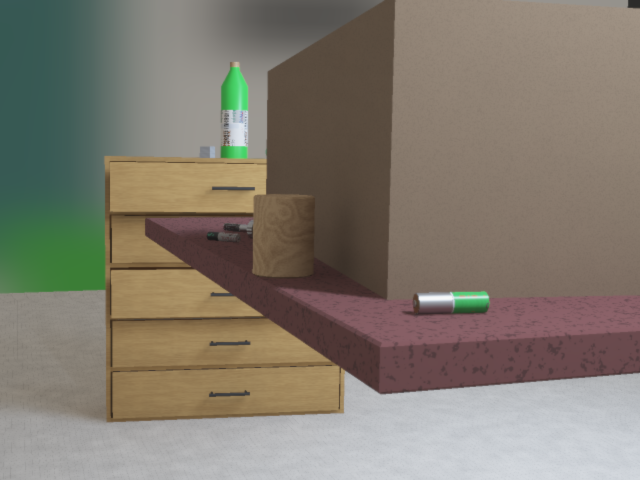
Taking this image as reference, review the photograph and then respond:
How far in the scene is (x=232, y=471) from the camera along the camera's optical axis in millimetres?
2277

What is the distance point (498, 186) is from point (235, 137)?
217.1 cm

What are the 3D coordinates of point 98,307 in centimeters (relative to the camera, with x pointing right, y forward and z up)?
(-120.6, 462.7, -36.7)

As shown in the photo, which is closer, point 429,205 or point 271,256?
point 429,205

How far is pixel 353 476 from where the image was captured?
7.407ft

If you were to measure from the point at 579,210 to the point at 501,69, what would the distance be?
0.408 feet

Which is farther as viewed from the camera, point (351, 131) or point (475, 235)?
point (351, 131)

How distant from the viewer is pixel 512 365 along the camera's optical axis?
1.669 feet

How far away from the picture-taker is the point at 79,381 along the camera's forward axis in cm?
313.6

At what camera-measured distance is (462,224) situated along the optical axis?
632 millimetres

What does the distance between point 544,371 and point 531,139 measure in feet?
0.647

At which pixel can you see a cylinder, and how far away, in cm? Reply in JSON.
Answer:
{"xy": [283, 235], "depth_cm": 71.7}

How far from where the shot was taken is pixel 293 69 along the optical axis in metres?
0.993

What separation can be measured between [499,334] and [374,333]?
0.075 meters

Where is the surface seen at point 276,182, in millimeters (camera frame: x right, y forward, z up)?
(-57, 1114, 75)

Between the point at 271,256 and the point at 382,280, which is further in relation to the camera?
the point at 271,256

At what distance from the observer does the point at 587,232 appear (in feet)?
2.145

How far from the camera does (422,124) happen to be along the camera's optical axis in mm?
617
